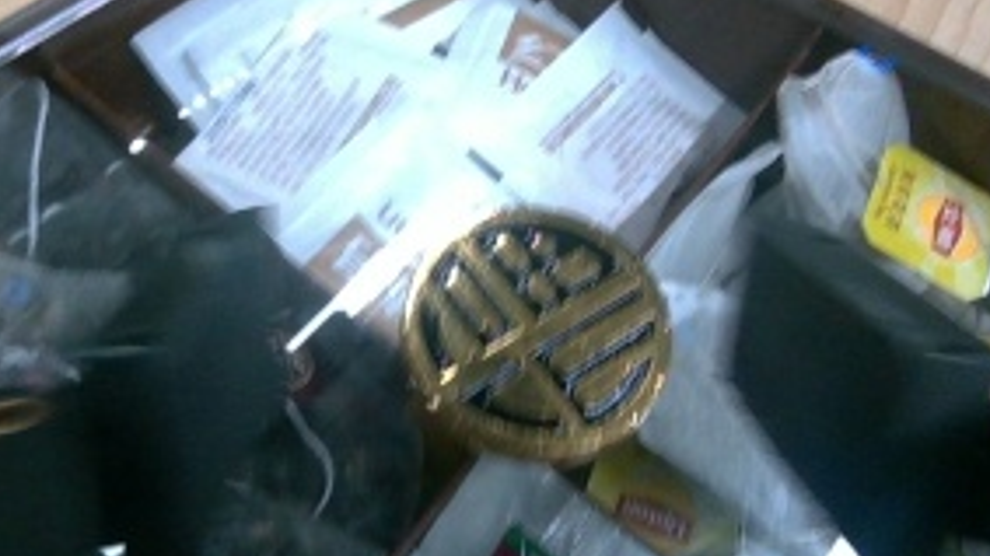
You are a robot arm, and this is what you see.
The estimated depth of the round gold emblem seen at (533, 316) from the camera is 4in.
